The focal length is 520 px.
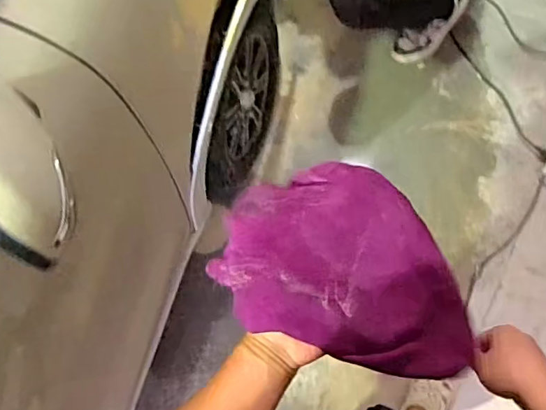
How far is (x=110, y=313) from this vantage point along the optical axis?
101.0cm

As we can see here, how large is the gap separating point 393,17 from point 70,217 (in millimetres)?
1152

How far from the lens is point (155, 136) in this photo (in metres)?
0.940

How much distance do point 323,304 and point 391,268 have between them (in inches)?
3.21

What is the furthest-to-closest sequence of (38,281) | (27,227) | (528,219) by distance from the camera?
(528,219), (38,281), (27,227)

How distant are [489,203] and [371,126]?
42.5cm

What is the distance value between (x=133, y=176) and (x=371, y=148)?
0.851 metres

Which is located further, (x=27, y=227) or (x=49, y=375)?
(x=49, y=375)

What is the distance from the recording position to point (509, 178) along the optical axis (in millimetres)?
1462

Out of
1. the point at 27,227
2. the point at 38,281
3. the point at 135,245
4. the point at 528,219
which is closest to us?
the point at 27,227

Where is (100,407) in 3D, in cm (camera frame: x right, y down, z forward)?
(-32.8, 39.7, 101.7)

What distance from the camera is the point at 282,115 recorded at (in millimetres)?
1636

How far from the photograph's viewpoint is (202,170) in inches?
46.14

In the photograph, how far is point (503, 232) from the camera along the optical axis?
1.405 m

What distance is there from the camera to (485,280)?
1368 millimetres

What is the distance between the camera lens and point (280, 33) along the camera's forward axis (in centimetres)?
173.0

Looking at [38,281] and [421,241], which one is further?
[38,281]

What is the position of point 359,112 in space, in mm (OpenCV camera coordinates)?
(275, -271, 1624)

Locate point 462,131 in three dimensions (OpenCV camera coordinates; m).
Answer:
(0.575, -0.213, 1.548)

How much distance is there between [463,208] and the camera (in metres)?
1.467

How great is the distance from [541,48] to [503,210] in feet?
1.758

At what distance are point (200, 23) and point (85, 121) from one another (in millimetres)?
310

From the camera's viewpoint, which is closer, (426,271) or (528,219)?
(426,271)
